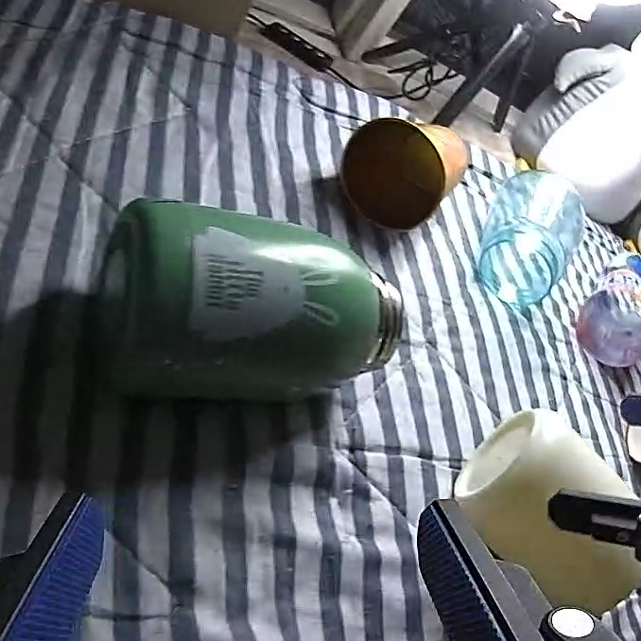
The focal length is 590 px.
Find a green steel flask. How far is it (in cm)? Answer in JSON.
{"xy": [213, 303], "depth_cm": 20.2}
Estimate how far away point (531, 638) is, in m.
0.07
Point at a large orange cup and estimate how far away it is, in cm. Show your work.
Position in the image: (402, 165)
Edge pixels: (356, 130), (441, 201)
Apparent size = √((441 − 356)² + (201 − 130)²) = 111 px
True size ≈ 7.1 cm
Distance from the camera = focal length × true size / apparent size = 590 × 7.1 / 111 = 37.7 cm
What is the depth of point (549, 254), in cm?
37.2
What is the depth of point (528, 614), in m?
0.08
